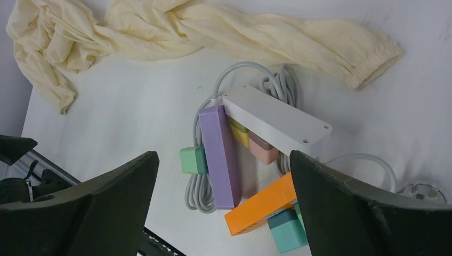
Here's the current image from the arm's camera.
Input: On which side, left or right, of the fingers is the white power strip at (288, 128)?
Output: Right
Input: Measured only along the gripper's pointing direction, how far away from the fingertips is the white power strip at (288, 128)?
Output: 8.6 cm
